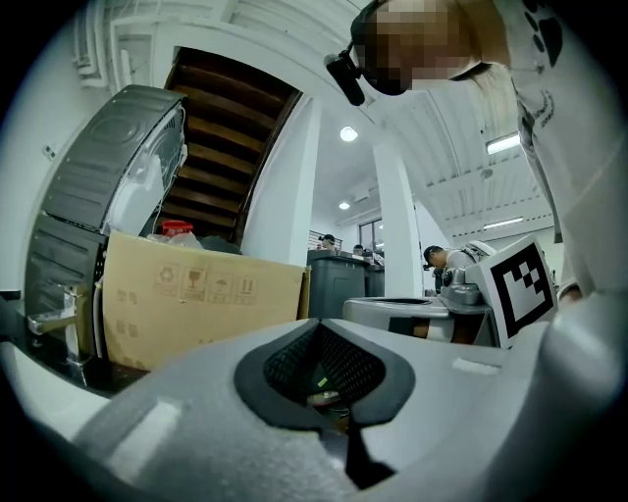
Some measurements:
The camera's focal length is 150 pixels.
Any box in view? Yes or no?

yes

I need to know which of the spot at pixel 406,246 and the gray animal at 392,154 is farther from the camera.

can't see any gray animal

